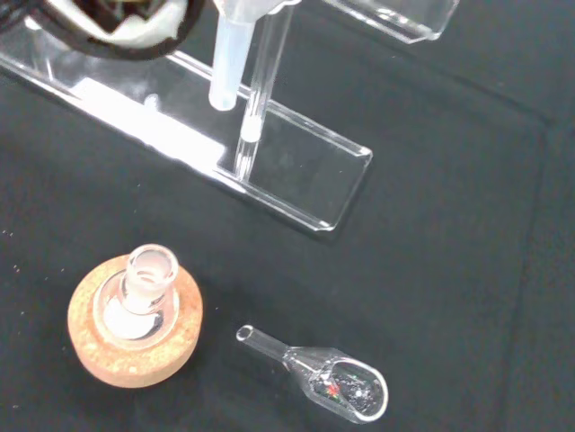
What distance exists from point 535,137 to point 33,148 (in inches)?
18.07

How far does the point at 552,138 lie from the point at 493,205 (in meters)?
0.127

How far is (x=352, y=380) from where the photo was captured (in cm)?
35.2

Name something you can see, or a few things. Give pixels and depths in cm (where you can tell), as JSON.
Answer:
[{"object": "stem", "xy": [225, 64]}, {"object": "short tube handle", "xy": [264, 342], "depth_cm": 37.7}]

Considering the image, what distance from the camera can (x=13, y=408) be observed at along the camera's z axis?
0.322 metres

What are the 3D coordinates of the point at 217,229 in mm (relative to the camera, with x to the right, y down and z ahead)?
(-55, 10, 415)

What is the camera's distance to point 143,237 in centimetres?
39.8

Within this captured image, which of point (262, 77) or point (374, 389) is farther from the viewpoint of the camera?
point (262, 77)

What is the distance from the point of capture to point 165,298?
343 mm

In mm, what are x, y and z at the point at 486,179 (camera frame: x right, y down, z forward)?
(180, -34, 507)

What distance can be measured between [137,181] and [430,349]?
0.828 ft

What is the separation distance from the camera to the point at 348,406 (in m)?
0.346

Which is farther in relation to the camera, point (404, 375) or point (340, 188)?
point (340, 188)

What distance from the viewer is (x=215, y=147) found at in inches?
17.94

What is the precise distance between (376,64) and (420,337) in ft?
0.942

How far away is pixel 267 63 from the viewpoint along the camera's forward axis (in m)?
0.391

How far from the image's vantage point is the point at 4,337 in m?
0.341

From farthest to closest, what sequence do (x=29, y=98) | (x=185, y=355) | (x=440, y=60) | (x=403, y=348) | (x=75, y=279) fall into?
(x=440, y=60), (x=29, y=98), (x=403, y=348), (x=75, y=279), (x=185, y=355)
